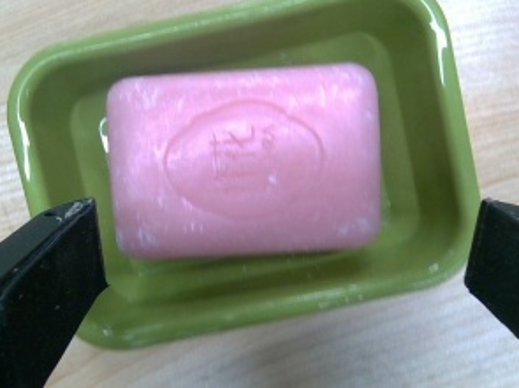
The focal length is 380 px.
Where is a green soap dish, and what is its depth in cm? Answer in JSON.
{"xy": [247, 287], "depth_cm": 12.2}
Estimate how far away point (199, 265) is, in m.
0.134
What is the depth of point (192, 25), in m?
0.105
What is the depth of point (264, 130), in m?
0.102
